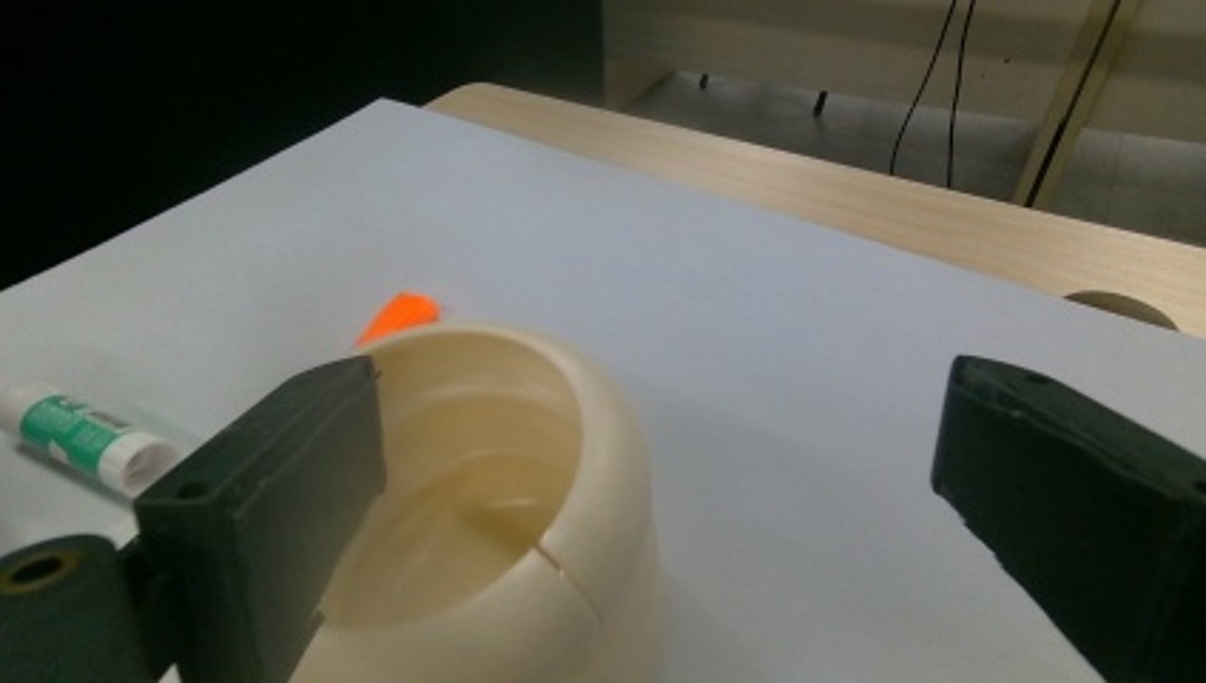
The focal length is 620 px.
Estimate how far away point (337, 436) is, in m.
0.078
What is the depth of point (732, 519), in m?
0.224
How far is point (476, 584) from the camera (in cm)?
21.6
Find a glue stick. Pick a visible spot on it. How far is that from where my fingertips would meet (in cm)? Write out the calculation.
Where the fingertips would meet: pixel (650, 376), depth ≈ 11.2 cm
Glue stick: pixel (72, 433), depth ≈ 25.9 cm
Ahead = object depth - fingertip depth = 25.9 - 11.2 = 14.7 cm
Right of the fingertips ≈ -23.2 cm
Down from the fingertips ≈ 3.3 cm
Distance = √(ahead² + right² + down²) = √(14.7² + (-23.2)² + 3.3²) = 27.7 cm
